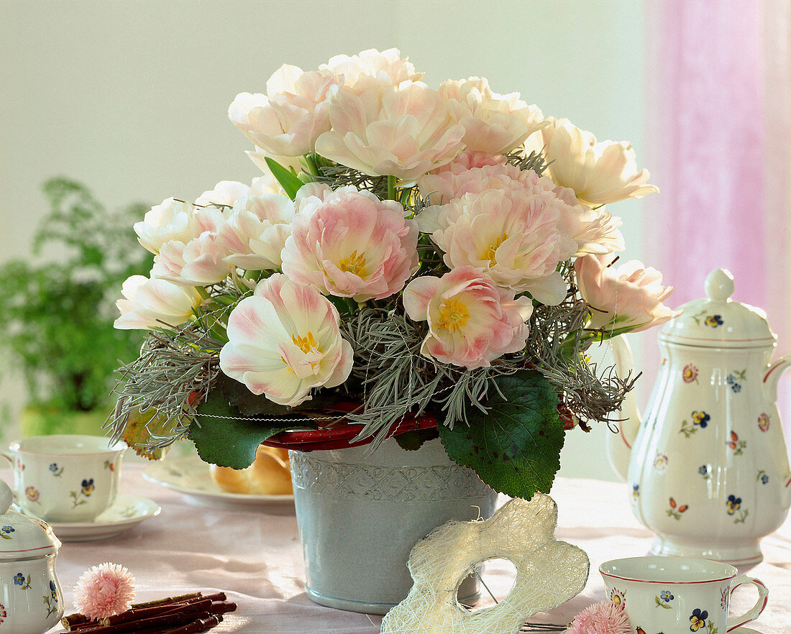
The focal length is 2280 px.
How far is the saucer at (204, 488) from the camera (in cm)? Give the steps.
Edge pixels: (155, 461), (286, 513)
True size ≈ 12.5 cm
Size in the image = sqrt((286 - 155)^2 + (513 - 461)^2) = 141 px
Distance from the camera = focal length * true size / size in the image = 2280 * 12.5 / 141 = 202.1 cm
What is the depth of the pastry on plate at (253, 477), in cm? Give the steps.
Edge pixels: (209, 470), (290, 470)
True size ≈ 6.9 cm
Size in the image = 290 - 209 = 81 px
Distance from the camera = focal length * true size / size in the image = 2280 * 6.9 / 81 = 194.2 cm
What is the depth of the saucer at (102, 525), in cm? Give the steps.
Edge pixels: (59, 539), (152, 500)
True size ≈ 8.2 cm
Size in the image = sqrt((152 - 59)^2 + (539 - 500)^2) = 101 px
Distance from the camera = focal length * true size / size in the image = 2280 * 8.2 / 101 = 185.1 cm
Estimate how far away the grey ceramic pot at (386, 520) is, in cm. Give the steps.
Edge pixels: (294, 496), (497, 496)
True size ≈ 14.7 cm
Size in the image = 497 - 294 = 203 px
Distance from the camera = focal length * true size / size in the image = 2280 * 14.7 / 203 = 165.1 cm
